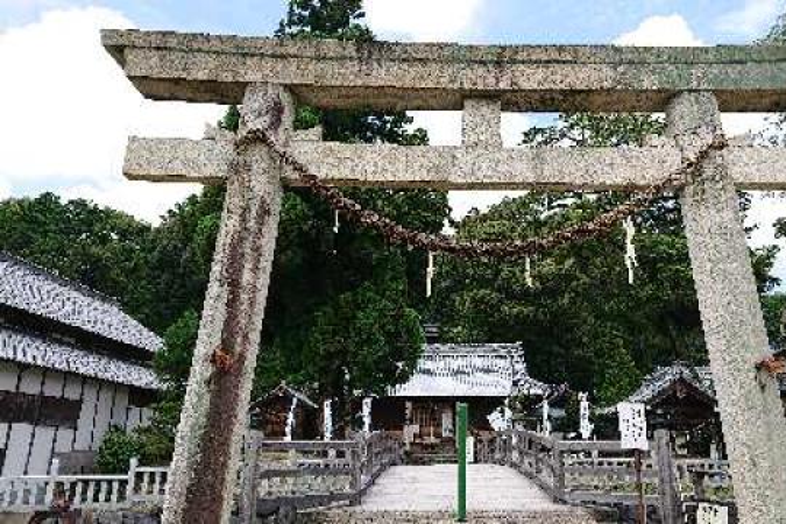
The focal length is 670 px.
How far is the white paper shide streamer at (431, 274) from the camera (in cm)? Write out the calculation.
Edge pixels: (431, 251), (430, 296)
Actual span ≈ 40.1 cm
Span in the image = sqrt((431 - 430)^2 + (296 - 251)^2) = 45 px
Distance = focal length * actual span / span in the image = 670 * 40.1 / 45 = 597.0 cm
